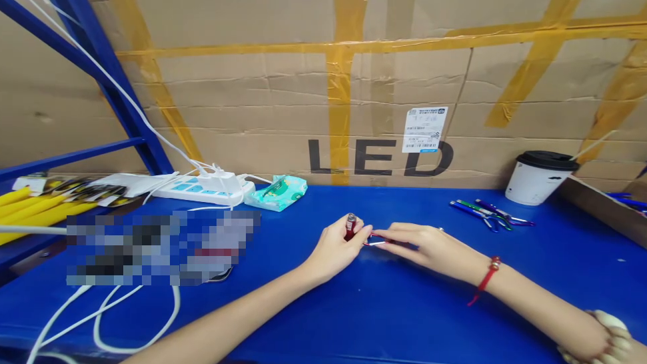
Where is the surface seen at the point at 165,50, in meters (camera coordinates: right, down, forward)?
(-0.301, -0.331, 0.369)

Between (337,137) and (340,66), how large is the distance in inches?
7.12

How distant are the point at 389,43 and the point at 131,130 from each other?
0.59m

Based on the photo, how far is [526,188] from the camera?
0.43 m

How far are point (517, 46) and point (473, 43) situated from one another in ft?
0.23

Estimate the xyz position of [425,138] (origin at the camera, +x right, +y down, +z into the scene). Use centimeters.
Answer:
(22.4, -12.6, 44.5)

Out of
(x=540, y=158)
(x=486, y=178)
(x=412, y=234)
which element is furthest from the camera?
(x=486, y=178)

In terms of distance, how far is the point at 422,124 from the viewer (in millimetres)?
421

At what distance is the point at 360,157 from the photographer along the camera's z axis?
495mm

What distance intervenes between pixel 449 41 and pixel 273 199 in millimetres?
500

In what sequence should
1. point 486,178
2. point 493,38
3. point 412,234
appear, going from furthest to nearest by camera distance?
point 486,178 > point 493,38 > point 412,234

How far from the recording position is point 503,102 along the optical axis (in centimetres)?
37.3

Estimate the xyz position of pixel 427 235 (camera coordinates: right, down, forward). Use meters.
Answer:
(0.125, 0.084, 0.262)

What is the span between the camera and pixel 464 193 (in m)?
0.49

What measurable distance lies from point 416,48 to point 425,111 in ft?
0.47

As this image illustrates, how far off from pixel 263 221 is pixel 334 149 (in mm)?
258

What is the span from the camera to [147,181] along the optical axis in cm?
50.9

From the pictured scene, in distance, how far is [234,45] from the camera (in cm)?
36.0

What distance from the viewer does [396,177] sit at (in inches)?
20.68

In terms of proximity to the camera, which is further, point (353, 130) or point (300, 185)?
point (300, 185)

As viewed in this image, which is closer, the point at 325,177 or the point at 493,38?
the point at 493,38

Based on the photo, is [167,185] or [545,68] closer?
[545,68]

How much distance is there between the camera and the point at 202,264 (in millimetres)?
295
